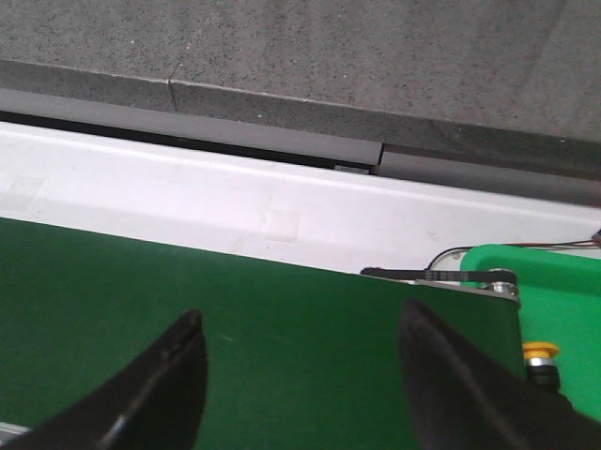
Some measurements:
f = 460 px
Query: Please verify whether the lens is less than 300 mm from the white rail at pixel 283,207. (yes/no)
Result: No
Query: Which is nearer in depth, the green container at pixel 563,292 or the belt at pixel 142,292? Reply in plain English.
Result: Measured from the camera, the closer of the green container at pixel 563,292 and the belt at pixel 142,292 is the belt.
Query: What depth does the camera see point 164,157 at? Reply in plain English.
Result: Point 164,157 is at a depth of 507 mm.
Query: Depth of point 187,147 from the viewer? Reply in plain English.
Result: Point 187,147 has a depth from the camera of 526 mm.
